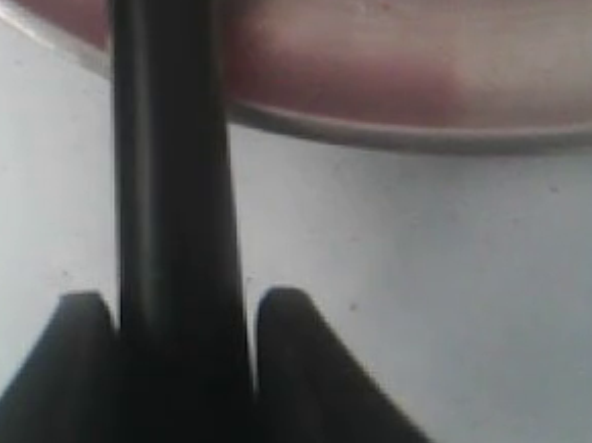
depth of the surface at column 368, row 303
In mm, please. A rough figure will do. Don't use digits.
One hundred sixty-four millimetres.
Give me the range from the camera to the surface at column 192, row 266. In mm, please. A rough figure will do. Don't use digits.
One hundred eleven millimetres.
Is the camera closer to the surface at column 209, row 84 than to the surface at column 62, row 350?
No.
Looking at this photo, what's the depth of the surface at column 19, row 405? In mm, please. A rough figure will do. Don't use digits.
Ninety millimetres.
Compute the norm of the vector from the surface at column 209, row 84 to the surface at column 62, row 350. In mm, please. A rough figure will do. Don't use digits.
Thirty-eight millimetres.
Tell me how far it is between the surface at column 582, row 117 and the surface at column 19, row 405. In mm, please. A rough figure will do. Don't use digits.
Eighty-three millimetres.
